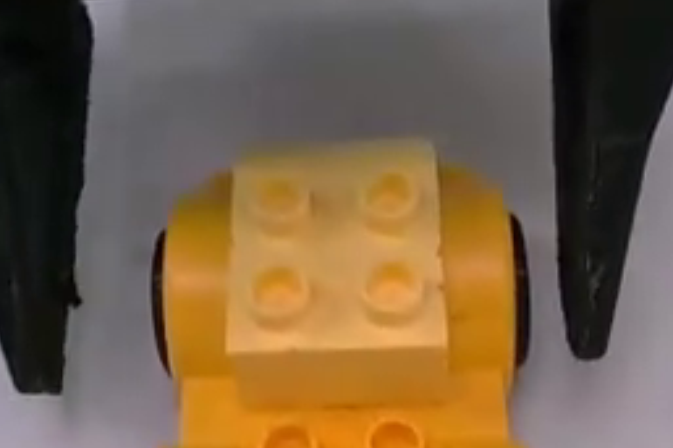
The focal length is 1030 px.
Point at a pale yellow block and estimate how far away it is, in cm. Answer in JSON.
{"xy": [339, 323], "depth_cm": 14.7}
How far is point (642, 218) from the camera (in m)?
0.20
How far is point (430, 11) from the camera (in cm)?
22.6
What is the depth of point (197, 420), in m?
0.16
